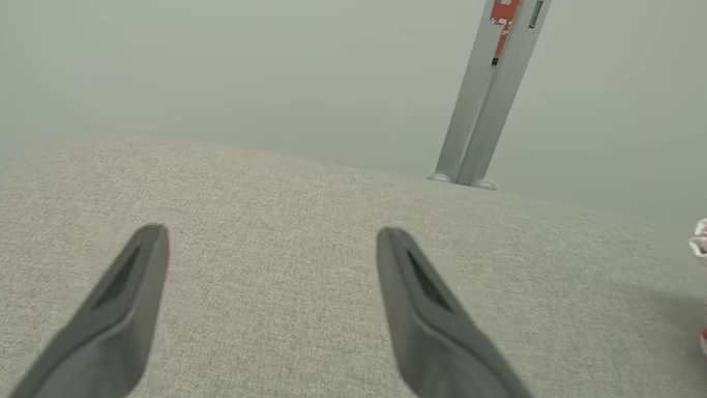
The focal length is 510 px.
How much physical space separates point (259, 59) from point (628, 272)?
0.532 m

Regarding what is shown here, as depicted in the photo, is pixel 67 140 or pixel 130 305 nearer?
pixel 130 305

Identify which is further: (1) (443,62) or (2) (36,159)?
(1) (443,62)

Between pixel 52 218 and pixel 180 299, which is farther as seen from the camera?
pixel 52 218

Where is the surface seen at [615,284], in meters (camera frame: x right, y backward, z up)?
(0.172, -0.366, -0.057)

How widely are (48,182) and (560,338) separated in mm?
367

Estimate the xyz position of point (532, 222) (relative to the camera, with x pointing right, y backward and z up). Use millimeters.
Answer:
(141, -433, -19)

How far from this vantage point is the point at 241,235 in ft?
1.089

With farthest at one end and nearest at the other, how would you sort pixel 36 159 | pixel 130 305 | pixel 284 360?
1. pixel 36 159
2. pixel 284 360
3. pixel 130 305

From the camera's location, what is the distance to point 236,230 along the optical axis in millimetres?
335

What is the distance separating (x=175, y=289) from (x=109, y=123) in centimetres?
59.3

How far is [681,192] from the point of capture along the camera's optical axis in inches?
32.75

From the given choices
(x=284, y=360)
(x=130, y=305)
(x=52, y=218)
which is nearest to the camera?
(x=130, y=305)

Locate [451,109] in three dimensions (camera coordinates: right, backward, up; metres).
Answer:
(0.139, -0.766, 0.129)

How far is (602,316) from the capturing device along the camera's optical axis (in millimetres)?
328

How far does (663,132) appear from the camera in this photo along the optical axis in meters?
0.785

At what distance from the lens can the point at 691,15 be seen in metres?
0.710

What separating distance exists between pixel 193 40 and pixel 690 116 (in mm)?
699

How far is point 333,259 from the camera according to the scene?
12.86 inches

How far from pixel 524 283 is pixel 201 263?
0.204 m

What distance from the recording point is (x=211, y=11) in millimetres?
690

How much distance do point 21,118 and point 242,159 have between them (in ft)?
1.783

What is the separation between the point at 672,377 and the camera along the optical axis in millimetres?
293
